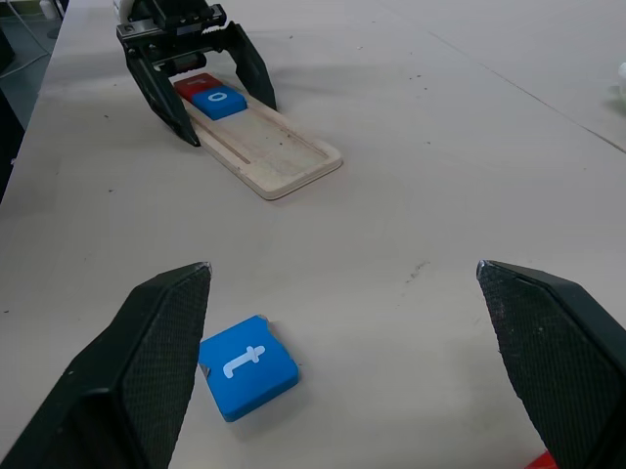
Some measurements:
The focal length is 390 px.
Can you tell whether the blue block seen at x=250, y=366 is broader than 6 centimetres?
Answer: No
